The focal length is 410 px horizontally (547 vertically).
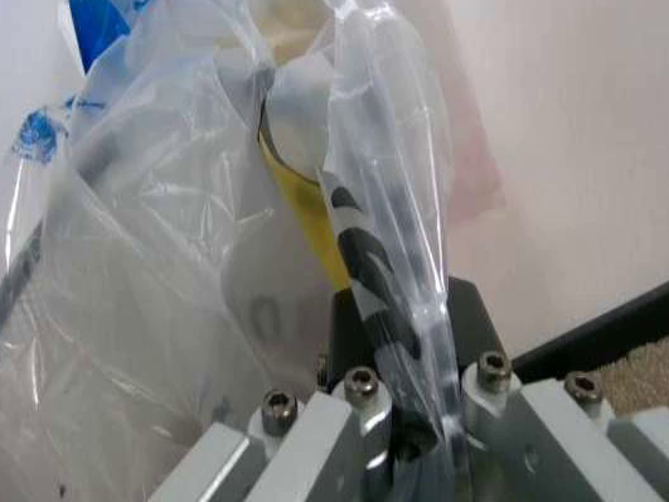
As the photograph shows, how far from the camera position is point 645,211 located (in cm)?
38.4

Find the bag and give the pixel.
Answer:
[386, 284]

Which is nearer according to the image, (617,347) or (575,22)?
(575,22)

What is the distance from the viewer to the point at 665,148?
36.2 cm

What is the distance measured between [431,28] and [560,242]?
21.7 cm

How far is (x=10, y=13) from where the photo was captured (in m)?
0.37

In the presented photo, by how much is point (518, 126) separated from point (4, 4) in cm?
46.1

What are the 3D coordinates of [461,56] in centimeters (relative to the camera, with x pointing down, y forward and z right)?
(-11.6, 32.4, 10.1)

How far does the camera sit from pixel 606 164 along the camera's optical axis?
371mm

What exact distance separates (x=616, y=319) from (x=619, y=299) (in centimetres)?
1.7

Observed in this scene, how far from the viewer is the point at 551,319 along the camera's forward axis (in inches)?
17.07

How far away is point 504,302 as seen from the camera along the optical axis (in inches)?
16.95

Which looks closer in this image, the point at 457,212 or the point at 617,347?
the point at 457,212

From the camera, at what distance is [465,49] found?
0.35 meters

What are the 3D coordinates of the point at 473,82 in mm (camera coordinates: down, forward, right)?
(-110, 357, 121)

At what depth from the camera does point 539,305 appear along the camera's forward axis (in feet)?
1.41

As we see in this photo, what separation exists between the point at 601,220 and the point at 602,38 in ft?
0.42
